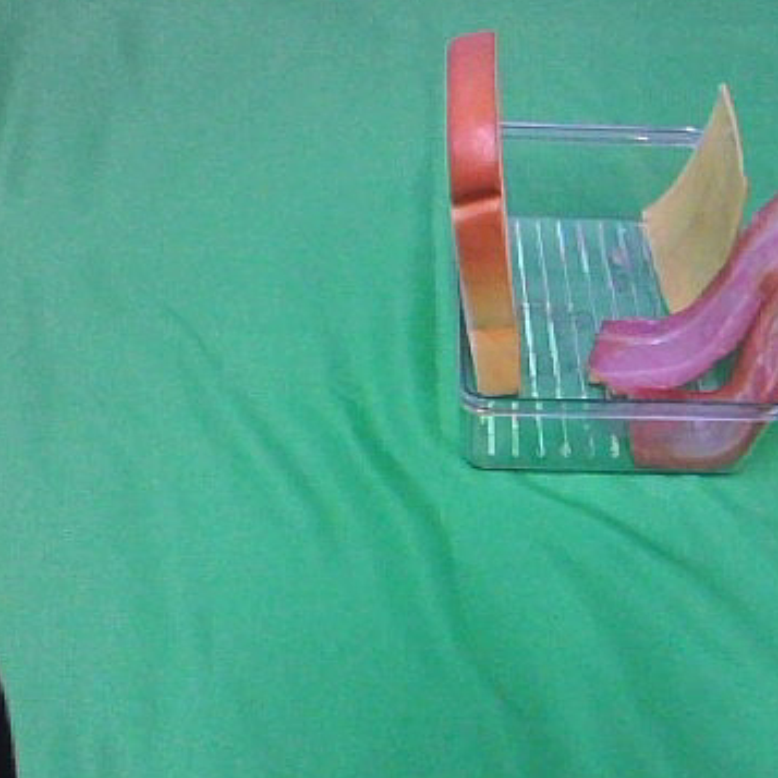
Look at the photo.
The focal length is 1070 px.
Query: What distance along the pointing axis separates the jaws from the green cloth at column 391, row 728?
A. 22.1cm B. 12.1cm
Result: A
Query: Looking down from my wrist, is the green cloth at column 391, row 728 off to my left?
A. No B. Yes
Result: B
